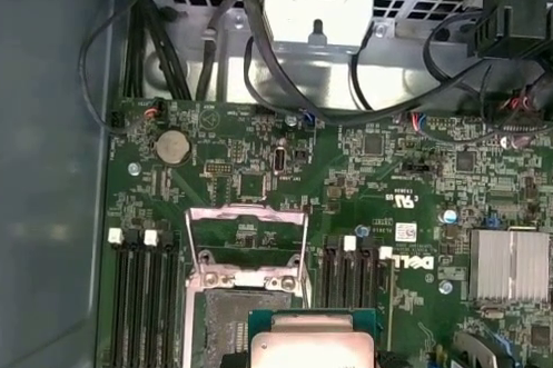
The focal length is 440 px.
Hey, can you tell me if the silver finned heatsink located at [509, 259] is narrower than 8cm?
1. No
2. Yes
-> 2. Yes
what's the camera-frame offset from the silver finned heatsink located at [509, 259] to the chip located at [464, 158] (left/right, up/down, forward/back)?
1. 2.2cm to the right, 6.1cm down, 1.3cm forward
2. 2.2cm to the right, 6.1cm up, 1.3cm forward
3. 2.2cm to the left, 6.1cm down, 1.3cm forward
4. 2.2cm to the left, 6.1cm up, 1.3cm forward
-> 4. 2.2cm to the left, 6.1cm up, 1.3cm forward
